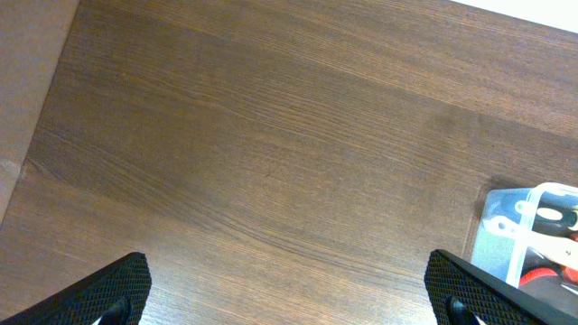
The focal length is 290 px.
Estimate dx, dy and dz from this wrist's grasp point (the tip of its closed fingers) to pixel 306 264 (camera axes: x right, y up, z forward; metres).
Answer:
(0.023, -0.107, 0.314)

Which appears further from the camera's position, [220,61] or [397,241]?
[220,61]

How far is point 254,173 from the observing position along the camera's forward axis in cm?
42.0

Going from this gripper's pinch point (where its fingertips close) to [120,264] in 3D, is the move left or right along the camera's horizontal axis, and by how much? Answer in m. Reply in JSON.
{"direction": "left", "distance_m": 0.047}

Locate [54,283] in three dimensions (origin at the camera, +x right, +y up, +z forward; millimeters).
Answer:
(-345, -176, 423)

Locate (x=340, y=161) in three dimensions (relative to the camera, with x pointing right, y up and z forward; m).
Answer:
(0.071, 0.003, 0.416)

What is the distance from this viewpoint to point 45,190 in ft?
1.420

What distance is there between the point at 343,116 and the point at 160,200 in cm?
29.2

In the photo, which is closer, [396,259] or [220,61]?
[396,259]

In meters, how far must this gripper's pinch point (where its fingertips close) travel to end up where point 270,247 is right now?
0.330

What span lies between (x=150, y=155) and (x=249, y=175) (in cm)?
15.0

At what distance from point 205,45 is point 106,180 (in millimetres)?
248

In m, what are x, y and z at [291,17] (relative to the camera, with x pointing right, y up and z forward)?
(0.001, 0.216, 0.432)

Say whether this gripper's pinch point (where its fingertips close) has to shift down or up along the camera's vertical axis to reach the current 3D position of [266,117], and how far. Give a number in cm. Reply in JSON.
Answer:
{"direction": "up", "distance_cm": 10.0}

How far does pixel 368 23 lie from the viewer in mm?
426

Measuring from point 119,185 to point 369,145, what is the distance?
0.368 metres

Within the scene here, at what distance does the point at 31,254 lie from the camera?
428 millimetres

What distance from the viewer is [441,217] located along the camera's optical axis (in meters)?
0.404

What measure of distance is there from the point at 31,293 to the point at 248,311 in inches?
12.64

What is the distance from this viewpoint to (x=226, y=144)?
1.394ft

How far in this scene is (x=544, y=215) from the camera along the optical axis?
14.83 inches

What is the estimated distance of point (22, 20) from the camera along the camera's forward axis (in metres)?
0.434

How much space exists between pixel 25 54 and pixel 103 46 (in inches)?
4.41

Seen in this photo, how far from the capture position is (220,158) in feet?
1.391
